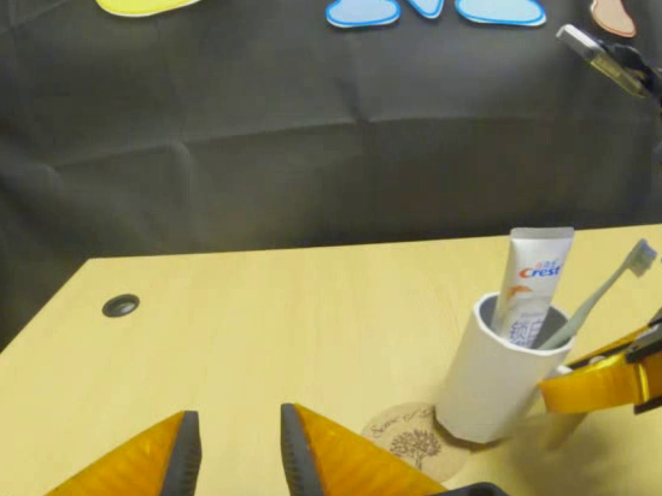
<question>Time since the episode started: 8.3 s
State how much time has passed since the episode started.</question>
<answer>8.3 s</answer>
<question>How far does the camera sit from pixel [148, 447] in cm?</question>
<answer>10.0 centimeters</answer>
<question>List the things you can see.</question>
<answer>A white cup holding a Crest tube and a toothbrush, a round coaster with a tree design, orange and black gripper fingers, and a dark backdrop with colorful cutouts.</answer>
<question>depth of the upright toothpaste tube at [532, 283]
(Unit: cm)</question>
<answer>23.1 centimeters</answer>
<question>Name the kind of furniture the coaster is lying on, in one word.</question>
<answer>Table</answer>
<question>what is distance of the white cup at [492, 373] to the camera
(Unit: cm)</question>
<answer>23.4 centimeters</answer>
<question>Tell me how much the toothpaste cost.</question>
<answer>Can't tell from the photo.</answer>
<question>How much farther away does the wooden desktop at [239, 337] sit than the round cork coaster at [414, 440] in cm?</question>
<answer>12.6 centimeters</answer>
